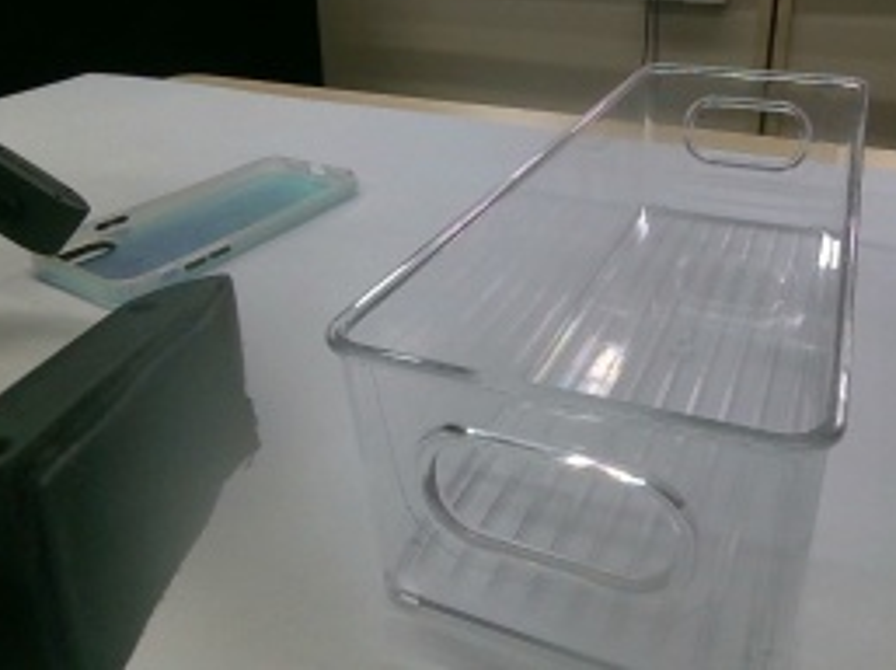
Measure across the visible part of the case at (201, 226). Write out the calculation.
Physical size ≈ 15.6 cm
Opposite edges: (54, 285), (343, 171)
Size in the image = √((343 - 54)² + (285 - 171)²) = 311 px
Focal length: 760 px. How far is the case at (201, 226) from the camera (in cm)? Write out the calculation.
Depth = focal length × physical size / size in the image = 760 × 15.6 / 311 = 38.1 cm
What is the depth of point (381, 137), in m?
0.49
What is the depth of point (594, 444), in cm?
13.6
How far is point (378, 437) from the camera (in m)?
0.16
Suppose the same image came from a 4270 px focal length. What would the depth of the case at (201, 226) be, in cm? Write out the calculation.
Depth = focal length × physical size / size in the image = 4270 × 15.6 / 311 = 214.2 cm
